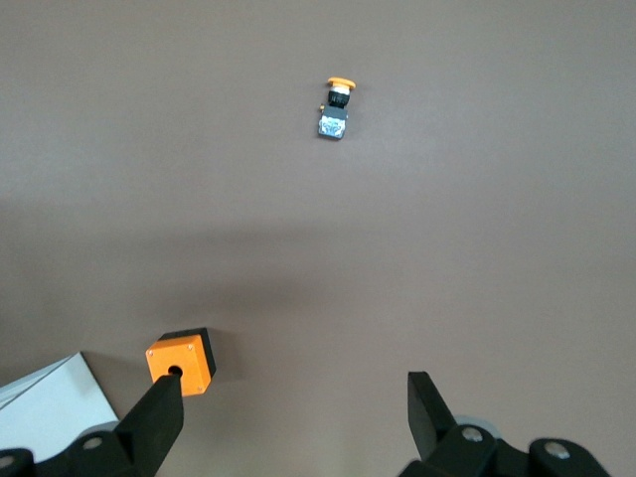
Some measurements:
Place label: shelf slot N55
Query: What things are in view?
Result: There is a small orange-topped switch, an orange and black block, a white object at the left edge, and the black gripper fingers on a grey surface.
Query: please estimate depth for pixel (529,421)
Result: About 62.8 cm.
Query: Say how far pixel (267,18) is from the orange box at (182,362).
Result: About 49.9 cm.
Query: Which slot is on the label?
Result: Slot N55
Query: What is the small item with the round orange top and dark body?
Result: It looks like a push-button switch with an orange cap.
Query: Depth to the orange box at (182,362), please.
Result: About 55.0 cm.
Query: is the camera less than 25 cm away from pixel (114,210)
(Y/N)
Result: N.
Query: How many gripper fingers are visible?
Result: Two gripper fingers are visible.
